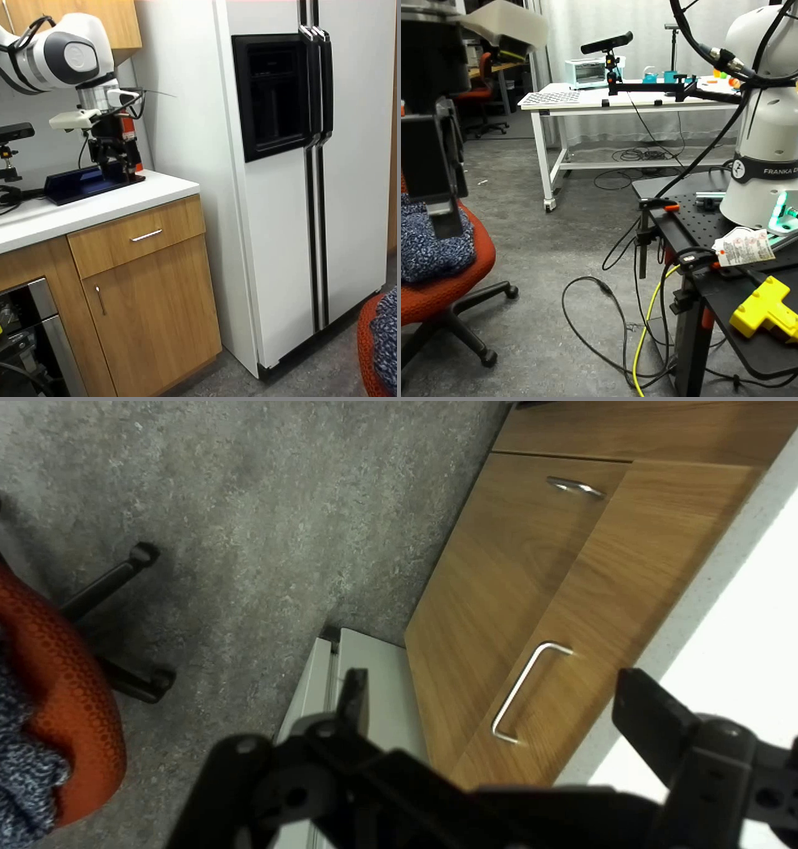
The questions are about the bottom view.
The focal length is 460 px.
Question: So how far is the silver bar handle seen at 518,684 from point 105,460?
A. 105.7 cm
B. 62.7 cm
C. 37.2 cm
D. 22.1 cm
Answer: A

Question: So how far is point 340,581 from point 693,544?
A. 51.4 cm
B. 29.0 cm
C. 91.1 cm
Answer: C

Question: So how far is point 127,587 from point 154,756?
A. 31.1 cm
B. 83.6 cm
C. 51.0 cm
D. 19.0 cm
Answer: C

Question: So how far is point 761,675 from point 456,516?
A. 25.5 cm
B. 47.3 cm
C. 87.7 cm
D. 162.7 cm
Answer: C

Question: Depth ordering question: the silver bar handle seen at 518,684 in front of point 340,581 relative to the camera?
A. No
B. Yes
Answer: B

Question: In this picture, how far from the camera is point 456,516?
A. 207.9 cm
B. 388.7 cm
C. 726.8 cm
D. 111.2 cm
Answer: D

